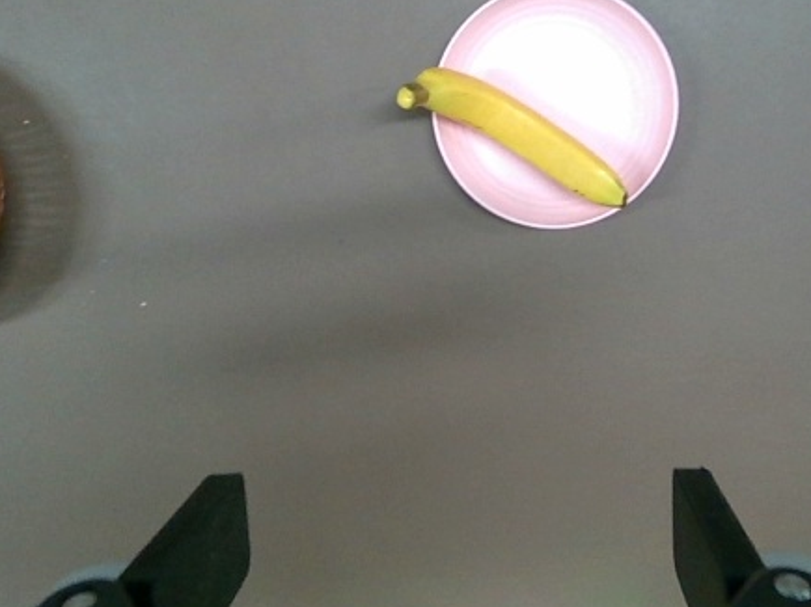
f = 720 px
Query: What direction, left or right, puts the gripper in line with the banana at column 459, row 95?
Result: left
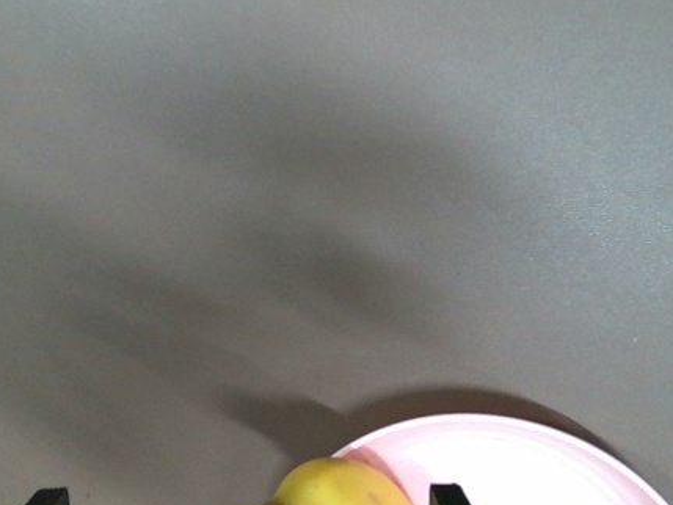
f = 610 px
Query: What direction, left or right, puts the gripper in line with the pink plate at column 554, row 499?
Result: right
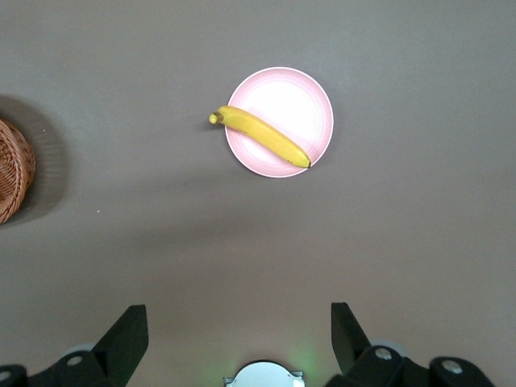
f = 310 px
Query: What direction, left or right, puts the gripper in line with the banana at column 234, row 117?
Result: left
